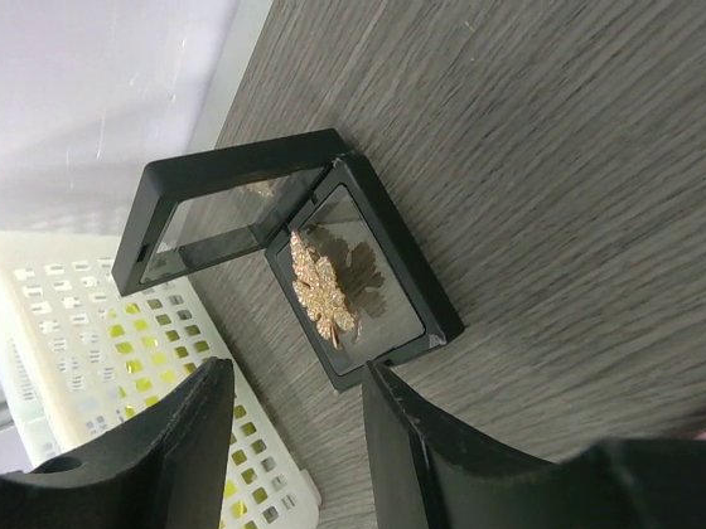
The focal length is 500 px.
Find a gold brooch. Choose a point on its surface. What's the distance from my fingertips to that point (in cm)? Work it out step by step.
Where the fingertips would meet: pixel (297, 365), depth ≈ 14.9 cm
Gold brooch: pixel (317, 290), depth ≈ 18.6 cm
Forward = object depth − fingertip depth = 18.6 − 14.9 = 3.7 cm
Right of the fingertips ≈ 0.6 cm
Down from the fingertips ≈ -2.4 cm
Straight-line distance = √(forward² + right² + down²) = √(3.7² + 0.6² + (-2.4)²) = 4.5 cm
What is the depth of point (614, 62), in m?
0.103
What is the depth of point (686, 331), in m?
0.108
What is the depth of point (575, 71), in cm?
10.9
